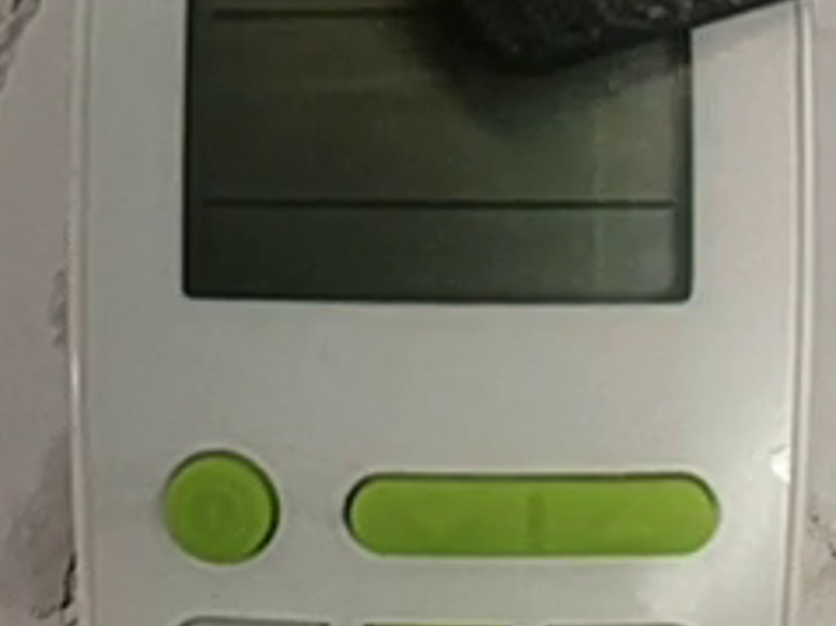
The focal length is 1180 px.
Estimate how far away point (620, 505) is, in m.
0.080
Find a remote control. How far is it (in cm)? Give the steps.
Location: (442, 326)
Edges: (75, 368), (802, 368)
Size in the image = 802 - 75 = 727 px
Actual size ~ 5.2 cm
Depth = focal length * actual size / size in the image = 1180 * 5.2 / 727 = 8.4 cm
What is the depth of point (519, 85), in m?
0.082
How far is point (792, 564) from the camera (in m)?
0.080
